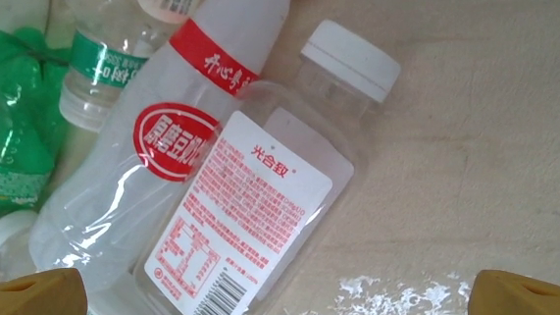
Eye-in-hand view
- If you kept only the pixel columns with index below width / 2, would the labelled bottle near (x=98, y=220) still be visible?
= yes
- When adding a border on one side to centre the labelled bottle near (x=98, y=220), which side is left without a border, left or right?
= right
